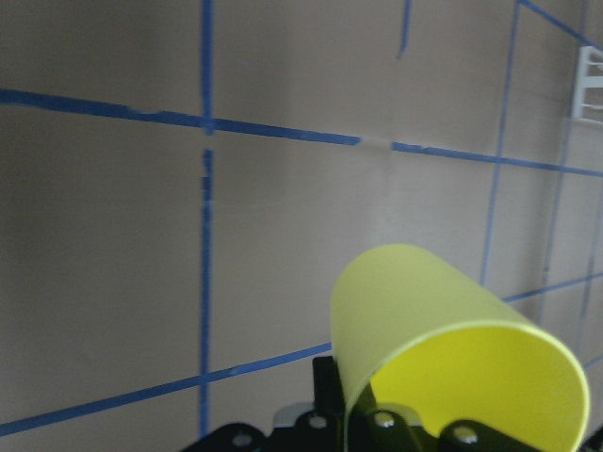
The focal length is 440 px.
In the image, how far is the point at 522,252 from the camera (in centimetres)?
78.3

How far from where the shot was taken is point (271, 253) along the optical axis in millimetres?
441

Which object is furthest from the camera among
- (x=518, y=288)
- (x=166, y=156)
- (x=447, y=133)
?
(x=518, y=288)

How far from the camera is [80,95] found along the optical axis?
0.311 metres

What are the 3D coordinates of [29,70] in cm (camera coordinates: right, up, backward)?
(-18.3, 10.5, -28.9)

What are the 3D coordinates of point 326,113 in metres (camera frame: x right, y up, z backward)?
(0.023, 0.118, -0.451)

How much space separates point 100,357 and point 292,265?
19.8 centimetres

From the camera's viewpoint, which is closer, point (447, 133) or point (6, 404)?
point (6, 404)

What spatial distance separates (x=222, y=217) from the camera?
0.399 metres

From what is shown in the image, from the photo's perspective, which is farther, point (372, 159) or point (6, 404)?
point (372, 159)

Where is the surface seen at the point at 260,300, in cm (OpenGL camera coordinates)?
(-4.4, -7.4, -44.3)

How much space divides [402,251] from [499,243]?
610mm

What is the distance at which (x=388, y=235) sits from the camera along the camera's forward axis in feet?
1.794

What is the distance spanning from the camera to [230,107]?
384 mm

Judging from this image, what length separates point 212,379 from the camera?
42.4cm

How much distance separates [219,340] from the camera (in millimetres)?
421

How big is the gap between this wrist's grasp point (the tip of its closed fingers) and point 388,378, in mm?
37

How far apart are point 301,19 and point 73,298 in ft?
1.036

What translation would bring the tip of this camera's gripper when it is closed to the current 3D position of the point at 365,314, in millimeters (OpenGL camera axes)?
(8, 28, 13)

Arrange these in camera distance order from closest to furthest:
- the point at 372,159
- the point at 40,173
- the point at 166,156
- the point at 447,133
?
the point at 40,173 < the point at 166,156 < the point at 372,159 < the point at 447,133

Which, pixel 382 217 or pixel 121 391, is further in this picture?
pixel 382 217

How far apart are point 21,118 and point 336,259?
326mm

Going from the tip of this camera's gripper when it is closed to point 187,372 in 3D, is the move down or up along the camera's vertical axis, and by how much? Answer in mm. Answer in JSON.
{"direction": "down", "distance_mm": 77}

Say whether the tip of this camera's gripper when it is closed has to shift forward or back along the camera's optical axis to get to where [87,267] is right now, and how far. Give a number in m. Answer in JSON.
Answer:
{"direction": "forward", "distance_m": 0.175}

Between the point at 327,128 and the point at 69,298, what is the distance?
0.935 ft

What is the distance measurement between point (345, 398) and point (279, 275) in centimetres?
32.2

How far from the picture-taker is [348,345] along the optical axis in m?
0.144
